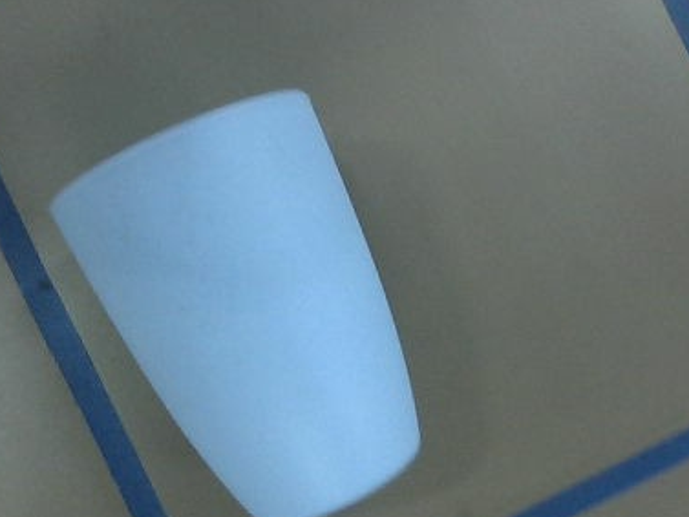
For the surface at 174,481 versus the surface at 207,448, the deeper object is the surface at 174,481.
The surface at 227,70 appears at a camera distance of two hundred eighty-six millimetres.
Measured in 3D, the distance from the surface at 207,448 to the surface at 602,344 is one hundred forty millimetres.
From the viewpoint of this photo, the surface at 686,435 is two hundred eighty-six millimetres away.
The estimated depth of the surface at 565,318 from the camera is two hundred eighty-seven millimetres.
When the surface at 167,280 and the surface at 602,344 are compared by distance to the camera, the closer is the surface at 167,280.
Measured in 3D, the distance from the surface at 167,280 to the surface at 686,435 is one hundred eighty-six millimetres.
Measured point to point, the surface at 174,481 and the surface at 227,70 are one hundred thirty-six millimetres apart.
